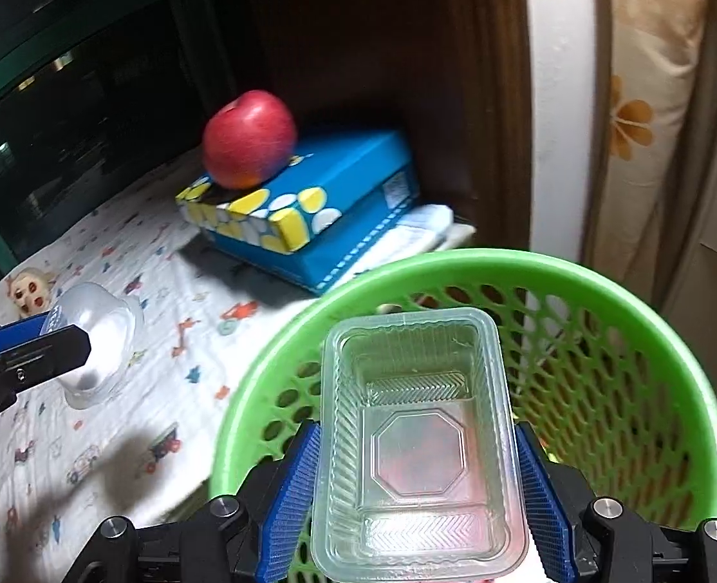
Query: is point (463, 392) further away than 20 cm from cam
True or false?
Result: false
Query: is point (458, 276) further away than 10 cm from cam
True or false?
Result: true
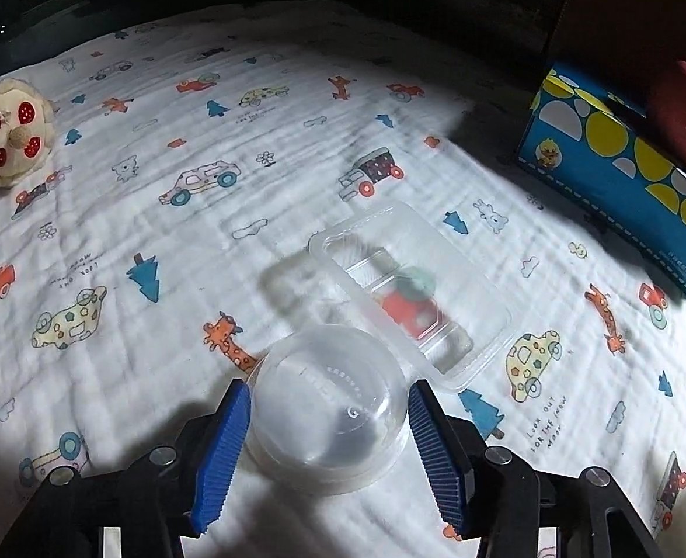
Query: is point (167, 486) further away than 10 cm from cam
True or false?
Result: false
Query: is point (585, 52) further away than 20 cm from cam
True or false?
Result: true
